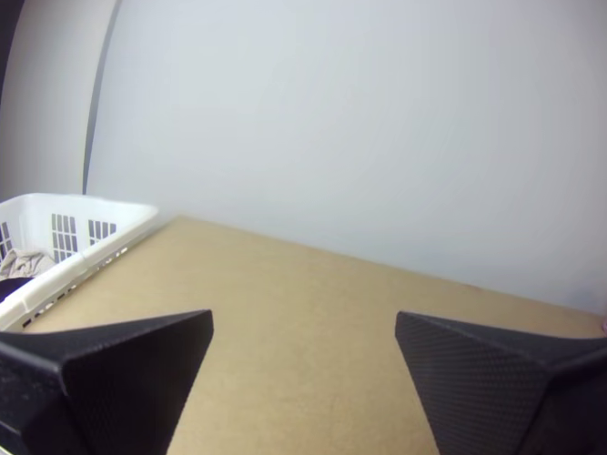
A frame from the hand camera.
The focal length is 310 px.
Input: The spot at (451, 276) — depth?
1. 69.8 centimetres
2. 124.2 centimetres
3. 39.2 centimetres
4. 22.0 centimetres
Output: 1. 69.8 centimetres
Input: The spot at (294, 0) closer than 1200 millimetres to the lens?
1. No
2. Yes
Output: 2. Yes
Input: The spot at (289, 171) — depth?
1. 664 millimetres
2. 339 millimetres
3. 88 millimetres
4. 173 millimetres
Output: 1. 664 millimetres
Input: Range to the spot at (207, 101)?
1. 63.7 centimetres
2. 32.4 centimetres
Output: 1. 63.7 centimetres
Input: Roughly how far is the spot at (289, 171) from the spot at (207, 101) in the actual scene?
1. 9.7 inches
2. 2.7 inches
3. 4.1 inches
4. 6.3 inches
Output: 1. 9.7 inches
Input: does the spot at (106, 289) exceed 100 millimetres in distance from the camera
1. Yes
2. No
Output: 1. Yes
